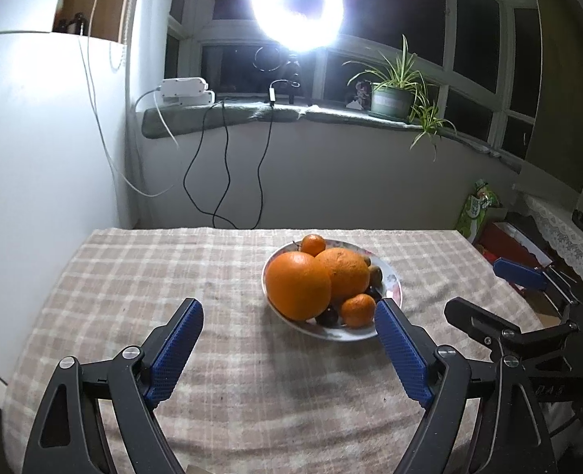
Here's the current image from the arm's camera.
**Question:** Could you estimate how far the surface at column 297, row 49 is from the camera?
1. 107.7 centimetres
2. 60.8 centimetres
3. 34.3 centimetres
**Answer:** 2

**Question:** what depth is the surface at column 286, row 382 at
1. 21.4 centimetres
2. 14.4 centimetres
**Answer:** 1

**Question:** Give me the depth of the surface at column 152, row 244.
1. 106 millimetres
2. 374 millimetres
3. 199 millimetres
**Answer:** 2

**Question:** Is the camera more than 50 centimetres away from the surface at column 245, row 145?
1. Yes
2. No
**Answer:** 1

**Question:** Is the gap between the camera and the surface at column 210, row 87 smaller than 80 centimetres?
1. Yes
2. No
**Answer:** 2

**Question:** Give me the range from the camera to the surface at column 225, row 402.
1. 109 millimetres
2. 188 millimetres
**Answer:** 2

